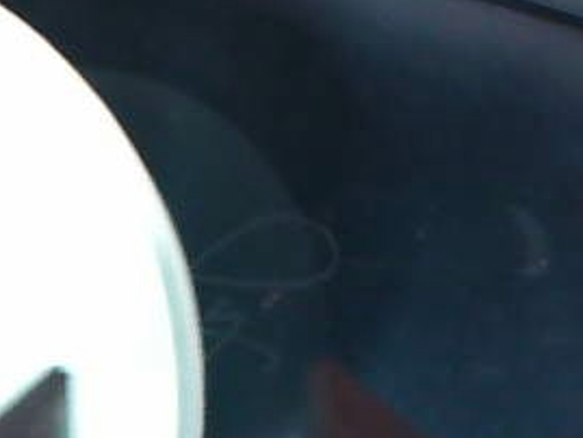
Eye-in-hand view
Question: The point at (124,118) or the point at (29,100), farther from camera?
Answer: point at (124,118)

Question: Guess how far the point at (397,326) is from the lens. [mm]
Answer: 166

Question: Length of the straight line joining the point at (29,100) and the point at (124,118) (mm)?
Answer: 43

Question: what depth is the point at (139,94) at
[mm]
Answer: 172

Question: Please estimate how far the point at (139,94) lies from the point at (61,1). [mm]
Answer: 23

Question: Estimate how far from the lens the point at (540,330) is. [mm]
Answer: 163

